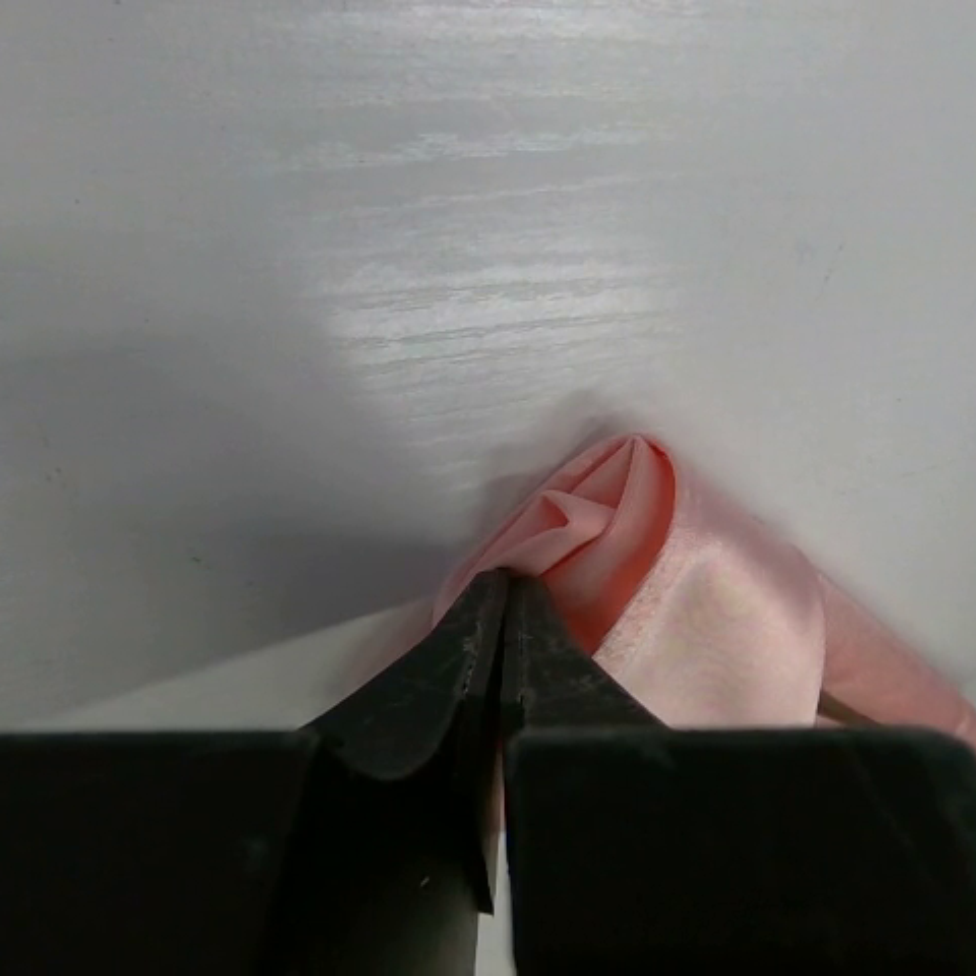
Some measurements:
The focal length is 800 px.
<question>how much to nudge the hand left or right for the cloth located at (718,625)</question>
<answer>About 4.1 cm to the right, I think.</answer>
